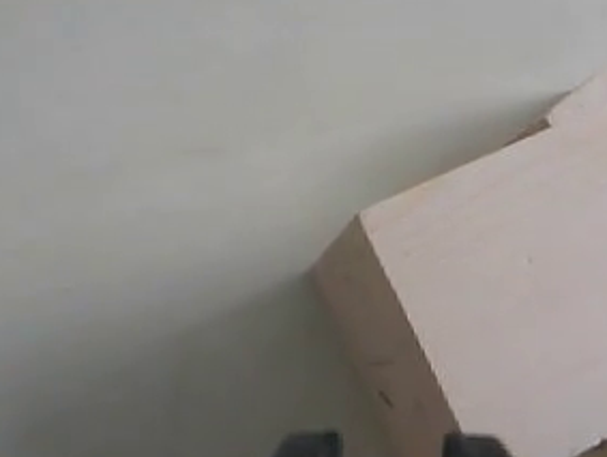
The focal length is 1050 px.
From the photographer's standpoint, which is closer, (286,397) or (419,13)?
(286,397)

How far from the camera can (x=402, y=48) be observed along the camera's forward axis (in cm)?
35.9

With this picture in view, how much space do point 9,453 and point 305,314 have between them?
0.095m

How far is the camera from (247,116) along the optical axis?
0.345 meters

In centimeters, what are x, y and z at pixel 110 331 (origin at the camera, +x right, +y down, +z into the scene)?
(-5.8, 3.1, 32.3)

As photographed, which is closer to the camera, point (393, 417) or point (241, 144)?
point (393, 417)

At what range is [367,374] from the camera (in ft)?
1.034

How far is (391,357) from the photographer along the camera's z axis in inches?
11.19

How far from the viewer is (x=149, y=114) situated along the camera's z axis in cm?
34.0

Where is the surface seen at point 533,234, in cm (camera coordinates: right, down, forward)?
(5.9, 0.2, 26.8)

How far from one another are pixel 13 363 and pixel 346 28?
15.1 centimetres

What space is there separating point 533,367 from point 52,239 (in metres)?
0.152

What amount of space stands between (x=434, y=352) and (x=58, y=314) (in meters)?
0.123

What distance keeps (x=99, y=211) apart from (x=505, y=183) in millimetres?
129

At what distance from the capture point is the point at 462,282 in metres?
0.263

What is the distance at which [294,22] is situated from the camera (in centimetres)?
35.5

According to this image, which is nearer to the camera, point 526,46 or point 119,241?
point 119,241

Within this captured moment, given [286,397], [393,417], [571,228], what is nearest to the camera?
[571,228]

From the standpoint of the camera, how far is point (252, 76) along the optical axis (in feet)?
1.143

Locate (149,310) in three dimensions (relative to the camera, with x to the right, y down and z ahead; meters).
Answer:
(-0.047, 0.025, 0.327)

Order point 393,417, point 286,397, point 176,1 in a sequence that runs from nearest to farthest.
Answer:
point 393,417 → point 286,397 → point 176,1

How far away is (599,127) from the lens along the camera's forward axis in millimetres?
277
